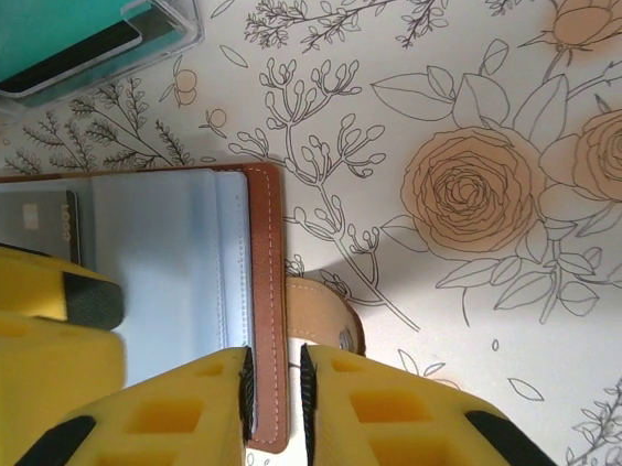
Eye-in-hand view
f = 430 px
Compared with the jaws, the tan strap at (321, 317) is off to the right.
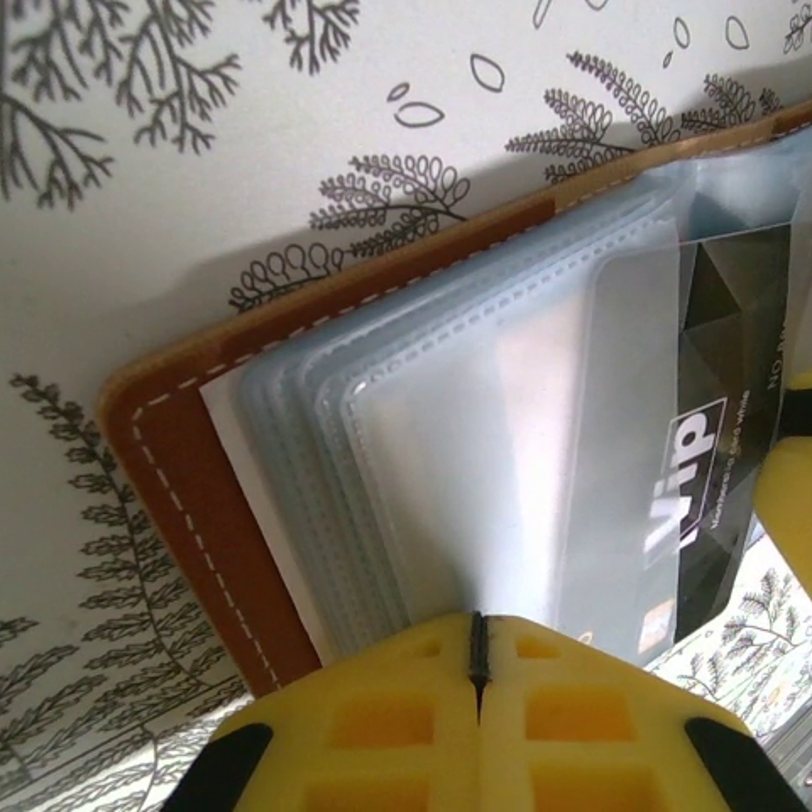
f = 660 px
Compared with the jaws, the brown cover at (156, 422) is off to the left.
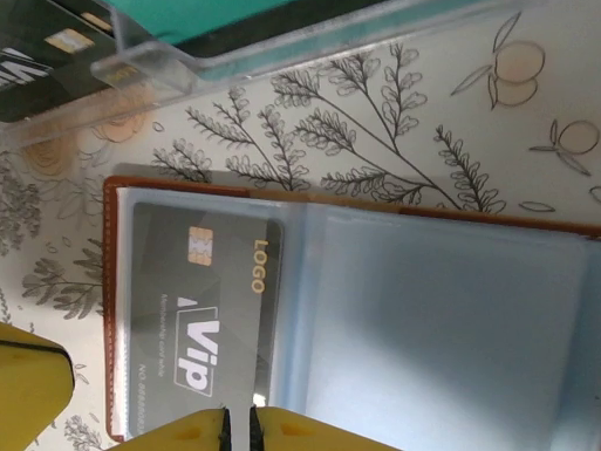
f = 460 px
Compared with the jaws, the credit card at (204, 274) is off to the left.
